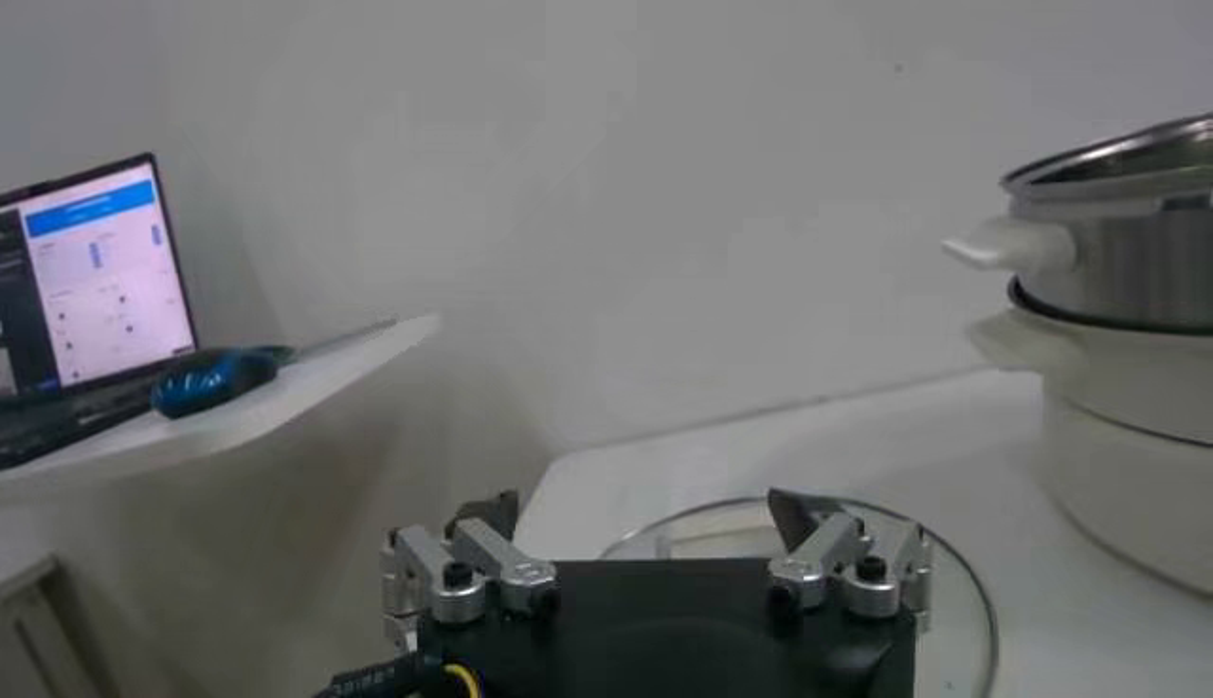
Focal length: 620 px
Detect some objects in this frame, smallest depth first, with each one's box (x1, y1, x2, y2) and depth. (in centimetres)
- stainless steel steamer pot: [944, 114, 1213, 334]; 29.4 cm
- round glass lid: [601, 497, 999, 698]; 32.7 cm
- blue computer mouse: [150, 347, 290, 419]; 43.3 cm
- white electric cooker: [516, 370, 1213, 698]; 50.9 cm
- black laptop: [0, 154, 197, 468]; 72.2 cm

